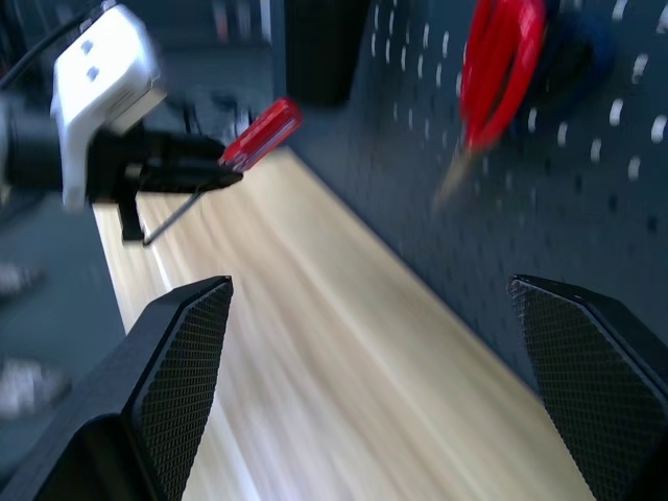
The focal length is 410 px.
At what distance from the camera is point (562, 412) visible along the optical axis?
0.082 m

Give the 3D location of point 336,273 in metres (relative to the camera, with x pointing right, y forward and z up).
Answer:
(0.009, 0.457, -0.027)

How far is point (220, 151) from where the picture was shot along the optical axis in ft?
0.983

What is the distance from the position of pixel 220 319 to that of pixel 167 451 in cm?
3.4

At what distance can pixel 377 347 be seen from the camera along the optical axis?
382mm

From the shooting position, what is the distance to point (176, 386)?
7.0 centimetres

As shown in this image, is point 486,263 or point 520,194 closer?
point 520,194

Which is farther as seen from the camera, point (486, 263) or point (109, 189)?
point (486, 263)

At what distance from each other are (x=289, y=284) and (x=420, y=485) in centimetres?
22.8

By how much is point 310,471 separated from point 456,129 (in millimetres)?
278

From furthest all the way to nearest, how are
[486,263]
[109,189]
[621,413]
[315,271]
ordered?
1. [315,271]
2. [486,263]
3. [109,189]
4. [621,413]

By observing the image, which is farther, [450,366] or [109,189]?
[450,366]

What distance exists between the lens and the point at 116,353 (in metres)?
0.066

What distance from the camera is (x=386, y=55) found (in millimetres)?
362

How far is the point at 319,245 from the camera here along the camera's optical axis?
495mm

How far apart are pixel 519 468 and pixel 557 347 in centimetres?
27.8

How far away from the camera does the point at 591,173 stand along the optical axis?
0.236m

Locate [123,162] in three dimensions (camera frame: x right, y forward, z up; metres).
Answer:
(-0.115, 0.229, 0.049)

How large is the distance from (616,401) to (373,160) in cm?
39.9

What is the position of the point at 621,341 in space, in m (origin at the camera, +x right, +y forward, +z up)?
(0.049, 0.068, -0.015)

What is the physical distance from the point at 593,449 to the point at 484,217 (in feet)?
0.879

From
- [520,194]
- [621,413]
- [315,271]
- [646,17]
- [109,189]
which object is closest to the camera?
[621,413]

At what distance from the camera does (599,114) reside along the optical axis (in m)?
0.219
